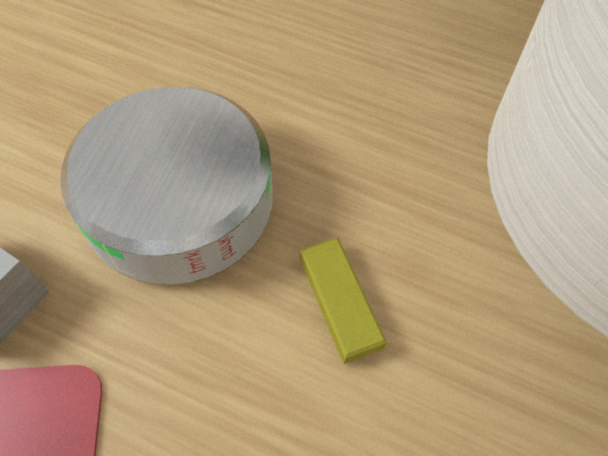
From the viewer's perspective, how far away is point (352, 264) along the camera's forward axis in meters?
0.24

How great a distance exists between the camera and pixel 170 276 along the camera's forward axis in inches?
8.71

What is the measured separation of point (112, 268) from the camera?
232 mm

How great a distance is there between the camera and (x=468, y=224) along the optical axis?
0.25 m

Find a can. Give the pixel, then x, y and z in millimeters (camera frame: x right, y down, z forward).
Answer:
(169, 184), at (-53, -17, 217)

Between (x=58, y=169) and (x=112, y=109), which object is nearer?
(x=112, y=109)

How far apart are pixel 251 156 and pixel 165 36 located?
0.419 ft

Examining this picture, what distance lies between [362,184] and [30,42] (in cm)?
20.0

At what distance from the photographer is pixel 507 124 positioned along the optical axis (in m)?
0.24

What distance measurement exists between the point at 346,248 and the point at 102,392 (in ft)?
0.37

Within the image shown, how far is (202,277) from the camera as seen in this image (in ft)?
0.75

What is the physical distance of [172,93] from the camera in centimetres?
24.0

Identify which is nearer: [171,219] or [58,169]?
[171,219]

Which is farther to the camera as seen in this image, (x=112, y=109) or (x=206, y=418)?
(x=112, y=109)

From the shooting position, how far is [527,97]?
0.717ft

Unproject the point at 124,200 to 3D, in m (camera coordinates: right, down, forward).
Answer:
(-0.069, -0.011, 0.212)

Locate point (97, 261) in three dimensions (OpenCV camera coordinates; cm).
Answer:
(-8.9, 1.4, 23.8)

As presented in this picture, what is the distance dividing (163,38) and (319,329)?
188 mm
